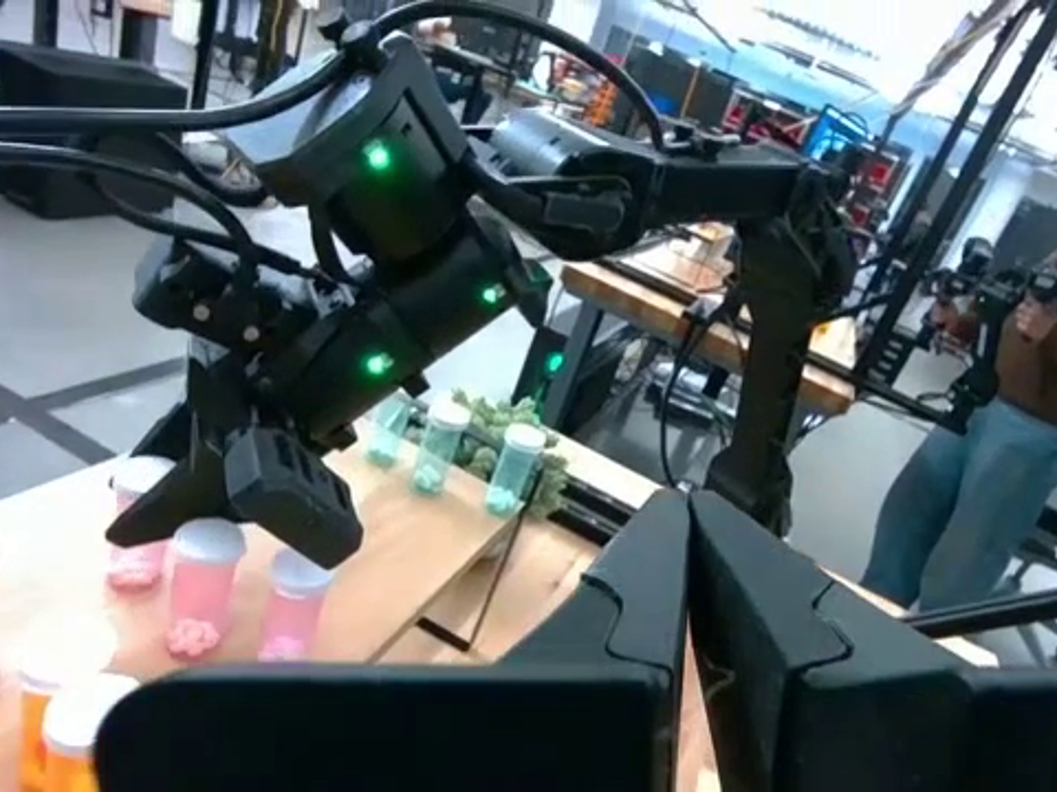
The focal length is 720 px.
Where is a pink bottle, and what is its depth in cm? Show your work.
Position in the image: (302, 579)
Edges: (267, 603), (319, 610)
Size in pixels = √((319 - 267)² + (610 - 603)²) = 52 px
Physical size ≈ 2.2 cm
Distance = focal length × physical size / size in pixels = 720 × 2.2 / 52 = 30.5 cm
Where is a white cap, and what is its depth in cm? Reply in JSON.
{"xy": [210, 540], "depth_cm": 30.5}
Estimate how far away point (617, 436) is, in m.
2.66
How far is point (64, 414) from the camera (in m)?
1.84
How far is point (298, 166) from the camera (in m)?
0.27
